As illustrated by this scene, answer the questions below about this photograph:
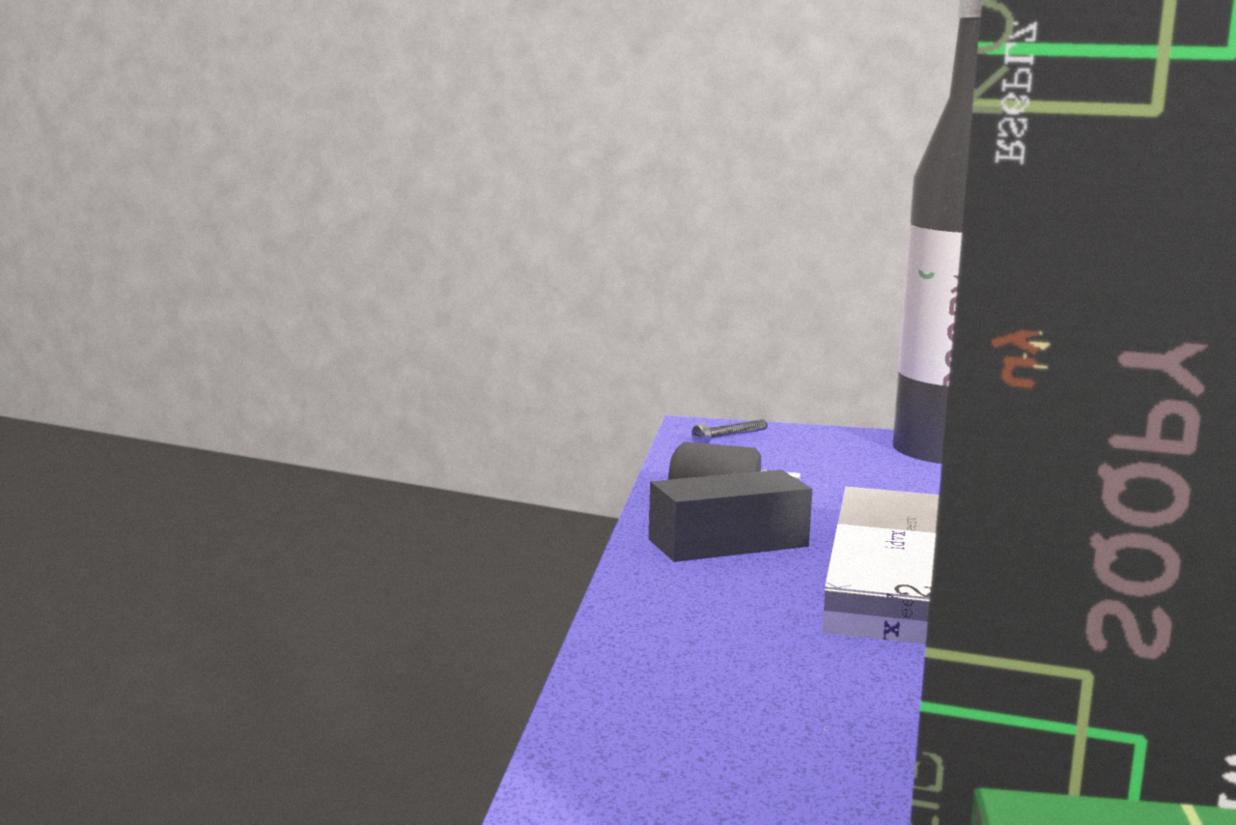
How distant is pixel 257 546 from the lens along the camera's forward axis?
309.0cm

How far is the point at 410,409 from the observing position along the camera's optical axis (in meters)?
3.507

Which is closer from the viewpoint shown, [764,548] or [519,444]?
[764,548]

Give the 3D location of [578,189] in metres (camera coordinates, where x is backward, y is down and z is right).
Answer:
(-3.182, -0.517, -0.091)

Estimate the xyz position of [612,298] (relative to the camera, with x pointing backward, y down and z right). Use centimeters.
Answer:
(-321.0, -26.6, -1.2)

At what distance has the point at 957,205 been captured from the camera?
2.136 feet

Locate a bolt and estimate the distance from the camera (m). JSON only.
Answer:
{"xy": [725, 431], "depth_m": 0.708}

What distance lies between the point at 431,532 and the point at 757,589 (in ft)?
8.989

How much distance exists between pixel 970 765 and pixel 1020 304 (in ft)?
0.287

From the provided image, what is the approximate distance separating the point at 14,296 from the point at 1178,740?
13.702ft

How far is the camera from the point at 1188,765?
0.803ft

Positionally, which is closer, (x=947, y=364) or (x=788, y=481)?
(x=788, y=481)

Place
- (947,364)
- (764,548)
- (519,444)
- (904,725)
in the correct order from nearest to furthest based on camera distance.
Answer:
(904,725)
(764,548)
(947,364)
(519,444)

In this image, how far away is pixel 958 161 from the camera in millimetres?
650

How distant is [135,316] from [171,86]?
2.130ft

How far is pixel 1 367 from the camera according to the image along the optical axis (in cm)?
405.6

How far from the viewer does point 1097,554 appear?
0.789 feet

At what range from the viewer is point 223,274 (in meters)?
3.650
